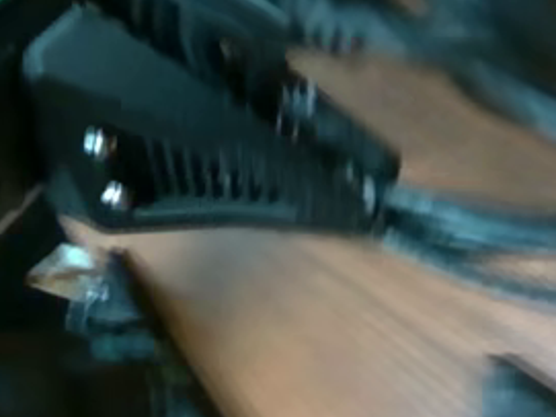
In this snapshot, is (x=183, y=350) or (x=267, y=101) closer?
(x=267, y=101)

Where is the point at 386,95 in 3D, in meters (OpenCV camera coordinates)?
(0.057, -0.061, 0.356)

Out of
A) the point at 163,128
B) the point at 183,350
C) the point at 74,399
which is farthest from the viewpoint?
the point at 183,350

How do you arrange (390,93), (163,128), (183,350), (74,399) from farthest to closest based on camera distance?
(183,350) → (74,399) → (390,93) → (163,128)

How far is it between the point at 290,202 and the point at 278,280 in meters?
0.284

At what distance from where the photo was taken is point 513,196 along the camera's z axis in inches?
11.86

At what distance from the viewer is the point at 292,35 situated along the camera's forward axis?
12.8 centimetres

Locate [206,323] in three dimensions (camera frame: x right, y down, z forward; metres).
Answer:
(-0.053, 0.083, 0.494)

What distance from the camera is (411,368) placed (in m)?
0.346

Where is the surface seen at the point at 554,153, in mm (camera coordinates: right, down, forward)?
(114, -24, 286)

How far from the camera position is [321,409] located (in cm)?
39.8

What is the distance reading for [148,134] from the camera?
14.0 cm

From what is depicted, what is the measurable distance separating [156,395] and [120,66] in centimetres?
38.7

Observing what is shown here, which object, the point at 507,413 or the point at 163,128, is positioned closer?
the point at 507,413

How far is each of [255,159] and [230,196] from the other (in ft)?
0.057

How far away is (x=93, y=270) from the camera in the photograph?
592mm

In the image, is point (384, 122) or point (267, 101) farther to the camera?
point (384, 122)

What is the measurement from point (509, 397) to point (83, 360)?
416 mm

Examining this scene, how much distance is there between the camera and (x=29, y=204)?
163mm

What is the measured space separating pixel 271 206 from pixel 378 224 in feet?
0.079

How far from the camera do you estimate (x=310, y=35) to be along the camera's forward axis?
12.7cm

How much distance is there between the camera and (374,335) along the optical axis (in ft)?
1.200

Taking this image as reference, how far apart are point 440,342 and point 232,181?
212 mm
